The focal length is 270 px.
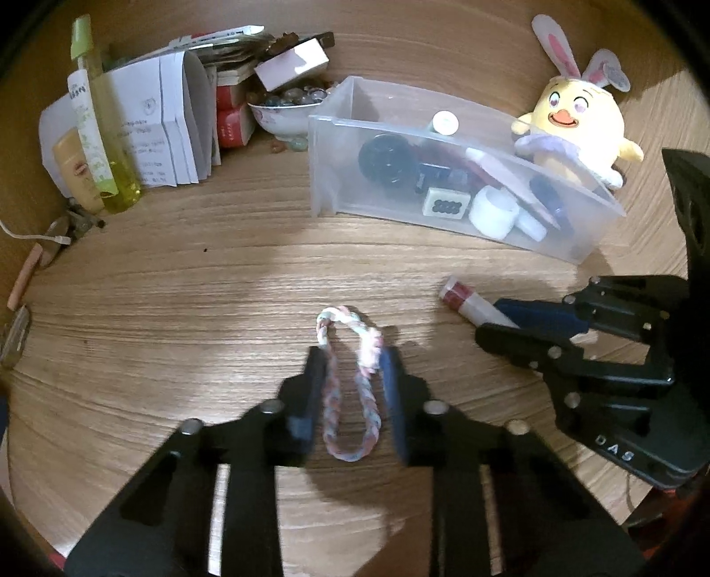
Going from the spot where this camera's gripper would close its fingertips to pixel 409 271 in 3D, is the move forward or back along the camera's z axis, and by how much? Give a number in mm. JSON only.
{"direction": "forward", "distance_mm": 40}

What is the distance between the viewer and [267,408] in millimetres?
76

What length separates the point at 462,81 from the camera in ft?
0.926

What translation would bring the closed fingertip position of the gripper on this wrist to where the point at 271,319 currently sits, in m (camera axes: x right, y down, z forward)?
(-0.044, -0.017, 0.011)

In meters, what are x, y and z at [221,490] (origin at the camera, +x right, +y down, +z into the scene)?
(-0.059, 0.090, 0.085)

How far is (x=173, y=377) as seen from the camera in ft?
0.372

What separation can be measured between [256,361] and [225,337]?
23mm

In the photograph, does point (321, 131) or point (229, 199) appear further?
point (229, 199)

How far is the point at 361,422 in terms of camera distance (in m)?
0.112

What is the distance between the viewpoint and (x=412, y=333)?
0.143 m

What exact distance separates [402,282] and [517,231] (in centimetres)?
10.7

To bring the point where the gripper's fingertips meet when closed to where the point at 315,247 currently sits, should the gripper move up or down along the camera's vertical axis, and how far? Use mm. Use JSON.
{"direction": "up", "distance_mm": 60}

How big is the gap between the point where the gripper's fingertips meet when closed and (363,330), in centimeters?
1.4

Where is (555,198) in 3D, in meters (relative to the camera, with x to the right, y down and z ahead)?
(0.143, -0.063, 0.148)

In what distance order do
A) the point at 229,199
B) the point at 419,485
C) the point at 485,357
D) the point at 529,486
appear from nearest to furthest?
the point at 529,486 < the point at 419,485 < the point at 485,357 < the point at 229,199

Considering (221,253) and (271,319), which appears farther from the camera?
(221,253)

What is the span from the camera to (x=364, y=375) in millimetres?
125

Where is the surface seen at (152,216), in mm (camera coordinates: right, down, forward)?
(-178, -62, 186)

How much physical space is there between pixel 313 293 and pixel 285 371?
0.160 feet

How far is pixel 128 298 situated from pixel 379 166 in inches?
7.43

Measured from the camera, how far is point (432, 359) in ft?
0.442

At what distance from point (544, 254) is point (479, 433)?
19.8 cm

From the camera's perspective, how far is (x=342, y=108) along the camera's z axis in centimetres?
20.3

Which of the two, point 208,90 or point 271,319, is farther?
point 208,90

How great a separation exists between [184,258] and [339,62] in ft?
0.982

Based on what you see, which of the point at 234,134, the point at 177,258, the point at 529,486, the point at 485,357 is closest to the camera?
the point at 529,486

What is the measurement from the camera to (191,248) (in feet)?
0.550
